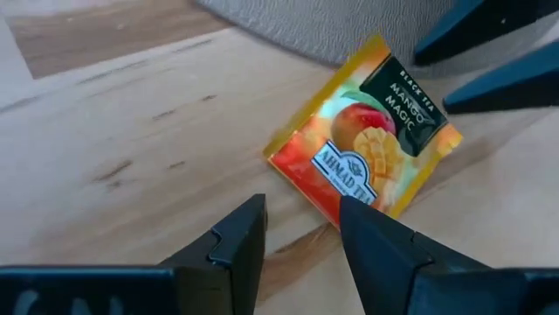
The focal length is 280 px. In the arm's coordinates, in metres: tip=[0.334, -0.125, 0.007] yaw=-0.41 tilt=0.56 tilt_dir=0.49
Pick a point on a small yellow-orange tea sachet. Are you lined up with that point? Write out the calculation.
Small yellow-orange tea sachet: at (363, 143)
Going straight down, the gripper lands at: (300, 207)
Error right in the image ~ 0.027 m
Error up in the image ~ 0.027 m
Image right, in the arm's axes = (cos(yaw), sin(yaw)) = (cos(-0.41), sin(-0.41)) = (0.917, -0.399)
Image up, in the arm's axes = (-sin(yaw), cos(yaw)) = (0.399, 0.917)
Move = error right * image right + error up * image up = 0.027 * (0.917, -0.399) + 0.027 * (0.399, 0.917) = (0.036, 0.014) m
New position = tip + move = (0.334, -0.125) + (0.036, 0.014) = (0.370, -0.111) m
Length of the move = sqrt(0.036**2 + 0.014**2) = 0.039 m
Lined up (within 0.02 m)? 0.039 >= 0.02, so no
